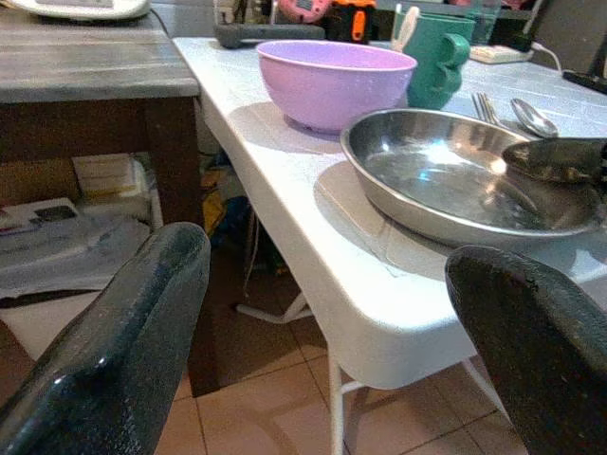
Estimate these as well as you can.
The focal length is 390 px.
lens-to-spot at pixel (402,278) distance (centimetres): 19.5
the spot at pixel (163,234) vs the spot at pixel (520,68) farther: spot at pixel (520,68)
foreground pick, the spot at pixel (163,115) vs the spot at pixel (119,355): spot at pixel (119,355)
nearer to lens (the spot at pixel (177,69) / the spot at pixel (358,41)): spot at pixel (177,69)
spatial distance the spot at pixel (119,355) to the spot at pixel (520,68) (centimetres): 84.4
